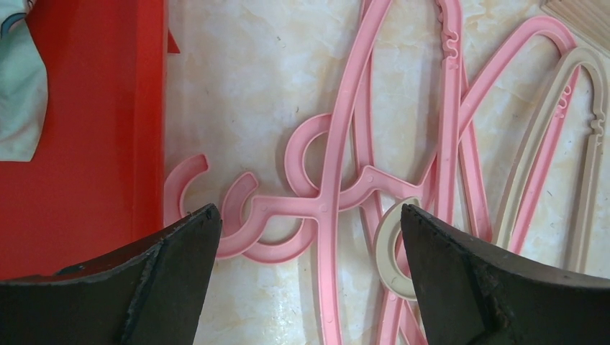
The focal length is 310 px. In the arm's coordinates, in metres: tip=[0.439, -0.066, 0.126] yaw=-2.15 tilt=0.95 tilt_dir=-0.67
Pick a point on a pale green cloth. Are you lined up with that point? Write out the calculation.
Pale green cloth: pixel (24, 90)
Spot straight below the gripper: (294, 206)
Error right in the picture ≈ -0.187 m
Error up in the picture ≈ 0.080 m
Picture right, in the arm's axes = (cos(yaw), sin(yaw)) = (cos(-2.15), sin(-2.15)) = (-0.547, -0.837)
Picture up, in the arm's axes = (-sin(yaw), cos(yaw)) = (0.837, -0.547)
Move = error right · picture right + error up · picture up = -0.187 · (-0.547, -0.837) + 0.080 · (0.837, -0.547) = (0.169, 0.113) m
New position = tip + move = (0.439, -0.066) + (0.169, 0.113) = (0.608, 0.047) m
Length of the move = √(0.169² + 0.113²) = 0.203 m
Lined up (within 0.02 m)? 0.203 ≥ 0.02, so no
